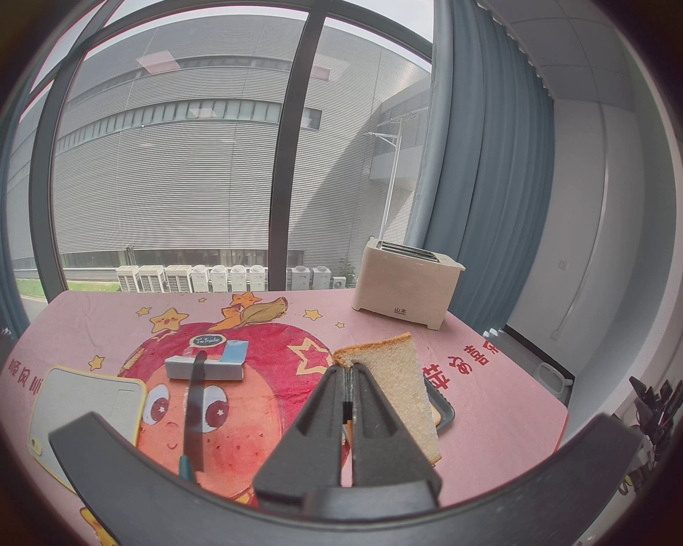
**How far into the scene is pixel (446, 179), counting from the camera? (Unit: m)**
About 0.650 meters.

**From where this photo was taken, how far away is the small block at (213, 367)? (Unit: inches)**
About 8.1 inches.

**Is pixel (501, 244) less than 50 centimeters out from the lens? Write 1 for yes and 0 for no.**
0

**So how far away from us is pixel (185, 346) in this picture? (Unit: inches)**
About 9.5 inches.

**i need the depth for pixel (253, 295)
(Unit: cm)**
About 42.9 centimeters.

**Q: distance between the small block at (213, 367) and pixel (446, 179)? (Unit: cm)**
About 91.1 centimeters.

